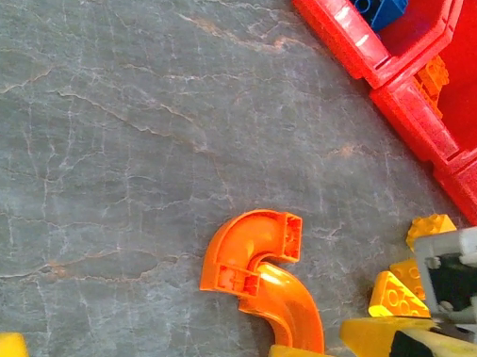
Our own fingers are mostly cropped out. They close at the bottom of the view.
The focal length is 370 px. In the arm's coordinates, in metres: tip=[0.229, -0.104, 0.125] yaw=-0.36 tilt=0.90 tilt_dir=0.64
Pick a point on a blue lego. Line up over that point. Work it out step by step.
Blue lego: at (374, 7)
Where the gripper would land: (81, 332)
Offset right in the picture ~ 0.223 m
Offset up in the picture ~ 0.271 m
Picture right, in the arm's axes = (cos(yaw), sin(yaw)) = (cos(-0.36), sin(-0.36)) = (0.936, -0.352)
Picture up, in the arm's axes = (-sin(yaw), cos(yaw)) = (0.352, 0.936)
Move = offset right * picture right + offset up * picture up = 0.223 * (0.936, -0.352) + 0.271 * (0.352, 0.936) = (0.304, 0.175) m
Target = tip + move = (0.229, -0.104) + (0.304, 0.175) = (0.533, 0.071) m
Distance to move = sqrt(0.304**2 + 0.175**2) = 0.351 m
Lined up before the move (within 0.02 m)? 0.351 >= 0.02, so no
